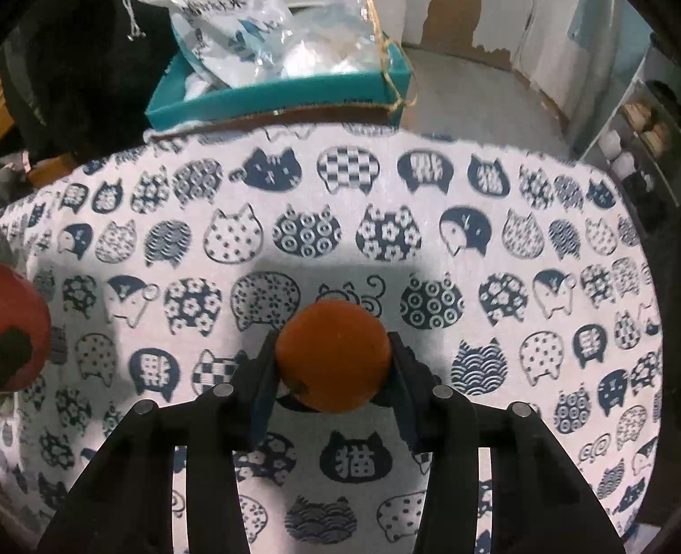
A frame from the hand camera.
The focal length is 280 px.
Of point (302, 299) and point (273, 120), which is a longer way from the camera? point (273, 120)
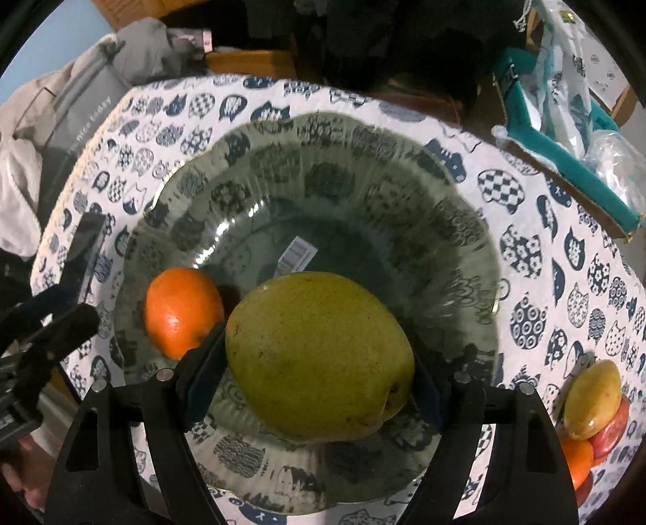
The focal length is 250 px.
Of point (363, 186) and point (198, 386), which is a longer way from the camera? point (363, 186)
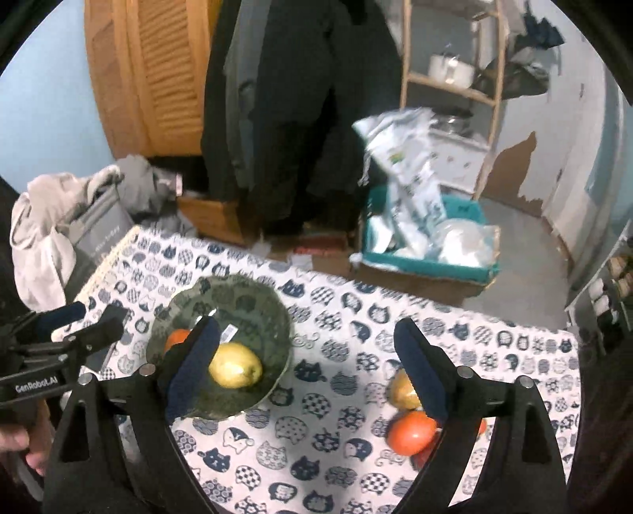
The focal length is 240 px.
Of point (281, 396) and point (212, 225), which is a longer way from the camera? point (212, 225)
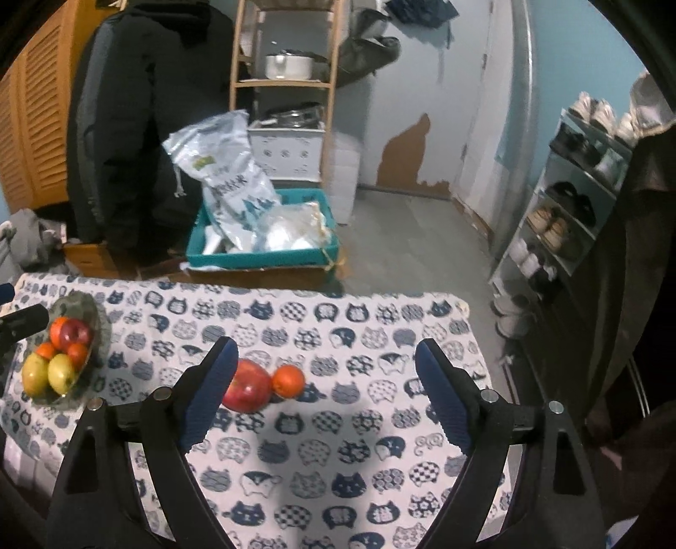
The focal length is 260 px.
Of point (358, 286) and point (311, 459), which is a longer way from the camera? point (358, 286)
